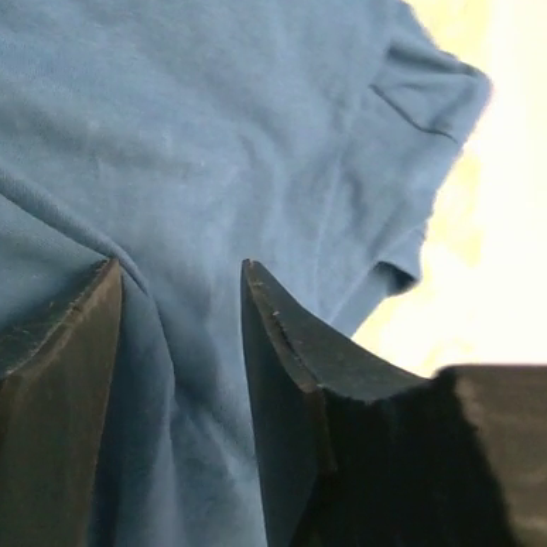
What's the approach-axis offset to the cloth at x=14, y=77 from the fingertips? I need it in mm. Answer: Still 26 millimeters.
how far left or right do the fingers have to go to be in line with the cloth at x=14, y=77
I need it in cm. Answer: 3.8 centimeters to the left to line up with the cloth at x=14, y=77.
